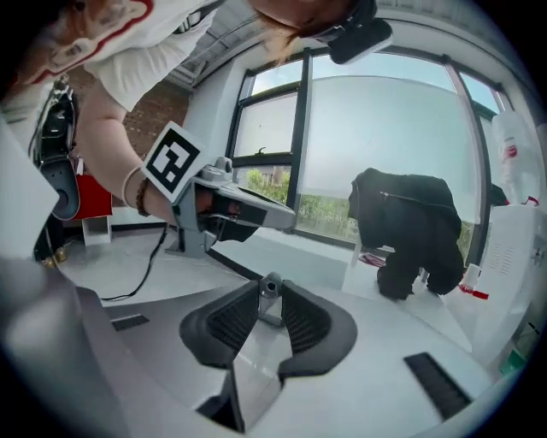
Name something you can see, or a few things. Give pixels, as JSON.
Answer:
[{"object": "black jacket", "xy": [411, 230]}, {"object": "handle", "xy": [270, 289]}]

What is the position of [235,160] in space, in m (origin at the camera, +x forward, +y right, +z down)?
(1.425, -0.427, -0.642)

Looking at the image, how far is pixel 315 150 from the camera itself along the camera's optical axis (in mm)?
1036

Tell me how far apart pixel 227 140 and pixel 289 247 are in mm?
1439

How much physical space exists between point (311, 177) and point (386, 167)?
0.619 metres

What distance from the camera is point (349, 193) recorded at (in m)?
0.918

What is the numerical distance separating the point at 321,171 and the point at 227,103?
1415mm

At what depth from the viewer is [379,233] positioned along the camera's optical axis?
40.6 centimetres

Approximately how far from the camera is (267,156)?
1.194 metres

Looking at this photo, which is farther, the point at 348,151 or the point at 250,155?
the point at 250,155

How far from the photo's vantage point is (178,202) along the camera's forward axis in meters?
0.119

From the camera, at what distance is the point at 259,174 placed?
1339 millimetres

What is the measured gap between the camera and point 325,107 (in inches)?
37.13

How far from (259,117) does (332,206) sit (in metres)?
1.257

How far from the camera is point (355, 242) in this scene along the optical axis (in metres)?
0.861

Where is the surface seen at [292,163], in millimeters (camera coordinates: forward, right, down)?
(1035, 179, -430)

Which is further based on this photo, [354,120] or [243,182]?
[243,182]

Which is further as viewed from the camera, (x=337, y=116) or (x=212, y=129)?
(x=212, y=129)
